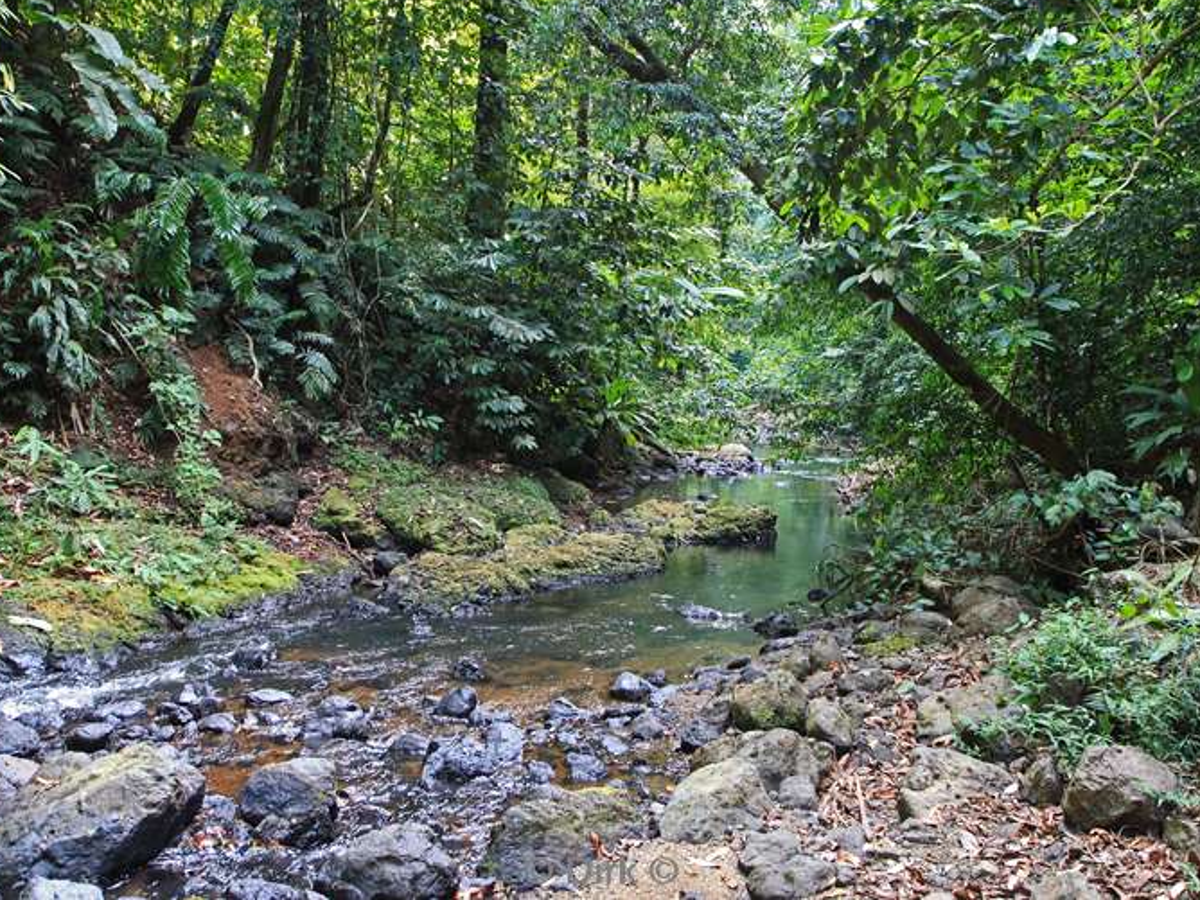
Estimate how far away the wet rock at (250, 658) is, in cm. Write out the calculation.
Endpoints: (229, 658), (276, 653)
Real size ≈ 34.7 cm
Apparent size = sqrt((276 - 229)^2 + (658 - 653)^2) = 47 px
Focal length ≈ 860 px
Distance = focal length * real size / apparent size = 860 * 34.7 / 47 = 634.9 cm
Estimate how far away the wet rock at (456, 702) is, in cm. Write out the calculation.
Endpoints: (436, 703), (478, 703)
Real size ≈ 26.3 cm
Apparent size = 478 - 436 = 42 px
Distance = focal length * real size / apparent size = 860 * 26.3 / 42 = 538.5 cm
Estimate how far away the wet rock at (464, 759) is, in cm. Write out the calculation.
Endpoints: (422, 776), (496, 757)
Real size ≈ 40.1 cm
Apparent size = sqrt((496 - 422)^2 + (776 - 757)^2) = 76 px
Distance = focal length * real size / apparent size = 860 * 40.1 / 76 = 453.8 cm
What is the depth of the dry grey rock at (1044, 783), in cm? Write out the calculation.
Endpoints: (1042, 752), (1042, 806)
Real size ≈ 21.1 cm
Apparent size = 806 - 752 = 54 px
Distance = focal length * real size / apparent size = 860 * 21.1 / 54 = 336.0 cm
